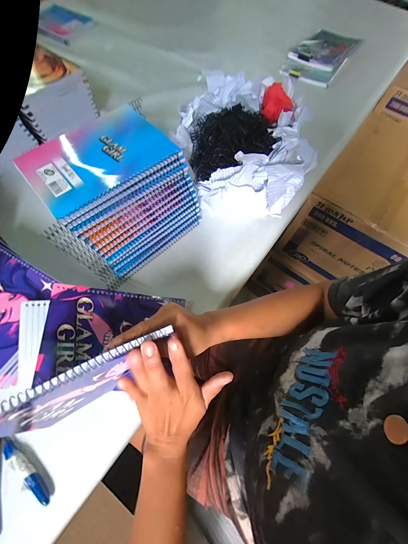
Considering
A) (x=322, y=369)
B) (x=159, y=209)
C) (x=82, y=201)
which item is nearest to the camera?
(x=322, y=369)

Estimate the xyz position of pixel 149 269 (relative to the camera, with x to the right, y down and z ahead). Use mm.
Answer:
(-102, -5, 411)

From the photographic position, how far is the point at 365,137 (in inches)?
24.89

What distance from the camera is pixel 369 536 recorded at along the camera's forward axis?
122 mm

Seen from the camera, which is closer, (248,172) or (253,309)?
(253,309)

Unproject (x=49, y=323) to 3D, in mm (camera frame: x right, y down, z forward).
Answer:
(-213, 71, 299)

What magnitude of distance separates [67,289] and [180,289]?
175 millimetres

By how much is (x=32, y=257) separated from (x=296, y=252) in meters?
0.72

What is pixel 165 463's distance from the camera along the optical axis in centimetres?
23.7

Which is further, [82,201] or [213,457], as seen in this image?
[213,457]

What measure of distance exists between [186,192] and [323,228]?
1.361 ft

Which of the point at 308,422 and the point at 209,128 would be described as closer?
the point at 308,422

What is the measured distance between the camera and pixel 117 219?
12.74 inches

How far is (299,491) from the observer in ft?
0.58

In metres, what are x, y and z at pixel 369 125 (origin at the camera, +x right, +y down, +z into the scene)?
(0.470, -0.417, 0.620)

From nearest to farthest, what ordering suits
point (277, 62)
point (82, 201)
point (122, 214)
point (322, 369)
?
point (322, 369)
point (82, 201)
point (122, 214)
point (277, 62)

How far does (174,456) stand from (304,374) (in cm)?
17.2

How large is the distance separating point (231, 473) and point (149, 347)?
1.020 feet

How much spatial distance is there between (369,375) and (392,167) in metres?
0.76

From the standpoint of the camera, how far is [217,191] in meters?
0.41

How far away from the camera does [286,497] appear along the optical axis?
182 mm

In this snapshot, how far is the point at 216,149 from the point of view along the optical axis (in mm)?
443

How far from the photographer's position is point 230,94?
47.0 centimetres
